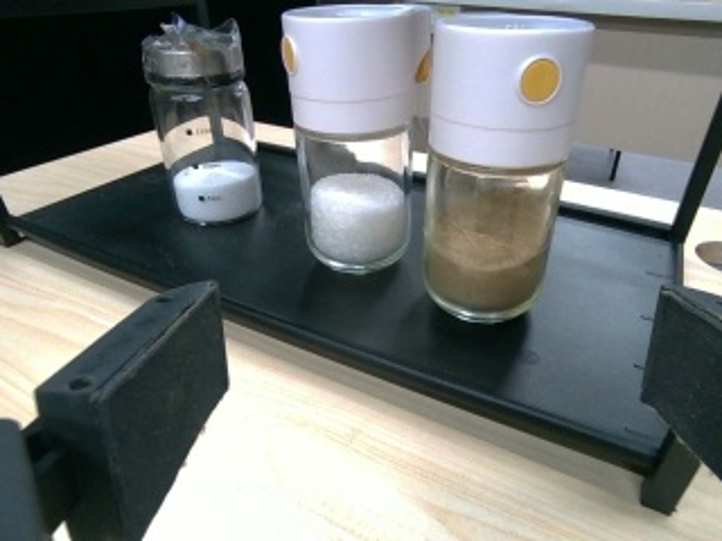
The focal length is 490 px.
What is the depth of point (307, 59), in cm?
21.0
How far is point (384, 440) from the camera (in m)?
0.194
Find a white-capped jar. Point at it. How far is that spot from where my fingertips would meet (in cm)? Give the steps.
Where the fingertips would meet: at (426, 299), depth ≈ 11.2 cm
White-capped jar: at (508, 57), depth ≈ 16.8 cm
Forward = object depth − fingertip depth = 16.8 − 11.2 = 5.6 cm
Right of the fingertips ≈ 3.3 cm
Down from the fingertips ≈ -8.0 cm
Distance = √(forward² + right² + down²) = √(5.6² + 3.3² + (-8.0)²) = 10.3 cm
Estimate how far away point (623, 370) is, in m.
0.212
